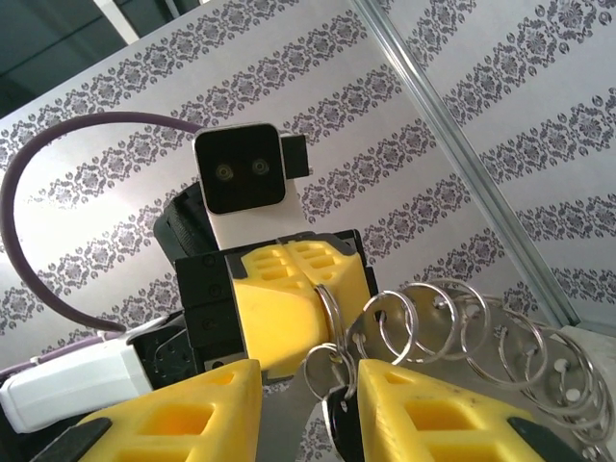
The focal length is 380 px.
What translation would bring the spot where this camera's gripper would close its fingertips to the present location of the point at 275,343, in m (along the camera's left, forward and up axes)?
(0.011, 0.032, -0.001)

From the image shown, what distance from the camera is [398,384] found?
0.248 ft

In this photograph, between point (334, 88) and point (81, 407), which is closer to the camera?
point (81, 407)

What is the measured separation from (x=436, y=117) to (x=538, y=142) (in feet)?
0.720

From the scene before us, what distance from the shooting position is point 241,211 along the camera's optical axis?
0.196m

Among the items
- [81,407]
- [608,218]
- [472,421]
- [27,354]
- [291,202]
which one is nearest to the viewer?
[472,421]

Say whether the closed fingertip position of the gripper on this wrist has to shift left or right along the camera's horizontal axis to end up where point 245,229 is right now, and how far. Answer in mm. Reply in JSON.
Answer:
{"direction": "left", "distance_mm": 33}

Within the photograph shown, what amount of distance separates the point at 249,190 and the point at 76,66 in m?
4.104

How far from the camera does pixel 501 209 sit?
768 mm

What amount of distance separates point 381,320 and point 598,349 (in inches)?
27.80

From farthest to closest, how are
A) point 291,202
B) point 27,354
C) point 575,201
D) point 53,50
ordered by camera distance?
1. point 53,50
2. point 27,354
3. point 575,201
4. point 291,202

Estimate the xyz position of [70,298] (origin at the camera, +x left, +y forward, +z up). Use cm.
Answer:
(46.0, 72.7, -12.4)

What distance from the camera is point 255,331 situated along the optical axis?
0.428 feet

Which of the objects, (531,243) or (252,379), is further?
(531,243)

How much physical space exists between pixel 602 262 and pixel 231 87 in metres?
0.742

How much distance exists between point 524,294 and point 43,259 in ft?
3.186

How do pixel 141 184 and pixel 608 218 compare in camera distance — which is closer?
pixel 608 218

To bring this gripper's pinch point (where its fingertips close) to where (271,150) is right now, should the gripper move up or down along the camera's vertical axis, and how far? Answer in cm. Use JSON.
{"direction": "up", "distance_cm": 7.8}

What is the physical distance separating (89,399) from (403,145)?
686mm

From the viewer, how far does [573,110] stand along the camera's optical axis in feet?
1.687

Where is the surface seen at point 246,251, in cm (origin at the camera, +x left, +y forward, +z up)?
(3.1, 19.2, -0.8)

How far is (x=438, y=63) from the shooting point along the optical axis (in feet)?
2.319

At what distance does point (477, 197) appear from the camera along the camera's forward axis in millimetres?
783

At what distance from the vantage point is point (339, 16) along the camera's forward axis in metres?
0.783

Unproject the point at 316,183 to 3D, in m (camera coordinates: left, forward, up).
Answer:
(-0.016, 0.770, 0.105)

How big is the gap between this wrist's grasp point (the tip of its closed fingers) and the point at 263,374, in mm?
44

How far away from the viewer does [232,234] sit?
0.199 meters
